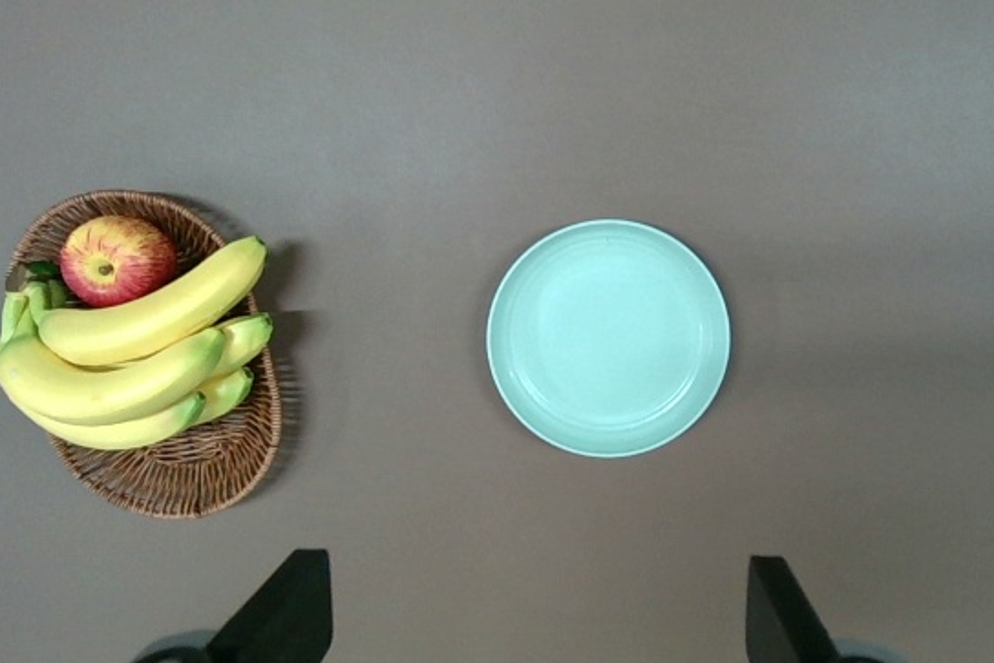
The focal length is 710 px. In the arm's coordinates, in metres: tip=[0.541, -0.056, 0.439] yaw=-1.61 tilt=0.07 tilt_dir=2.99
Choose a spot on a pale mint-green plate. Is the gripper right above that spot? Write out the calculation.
Pale mint-green plate: pixel (609, 320)
Where the gripper would land: (576, 323)
Error right in the picture: about 0.027 m
Error up in the picture: about 0.001 m
Picture right, in the arm's axes = (cos(yaw), sin(yaw)) = (cos(-1.61), sin(-1.61)) = (-0.039, -0.999)
Picture up, in the arm's axes = (-sin(yaw), cos(yaw)) = (0.999, -0.039)
Move = error right * picture right + error up * picture up = 0.027 * (-0.039, -0.999) + 0.001 * (0.999, -0.039) = (0.000, -0.027) m
Target = tip + move = (0.541, -0.056) + (0.000, -0.027) = (0.541, -0.083) m
Distance to move = sqrt(0.000^2 + (-0.027)^2) = 0.027 m
Lined up (within 0.02 m)? 0.027 >= 0.02, so no
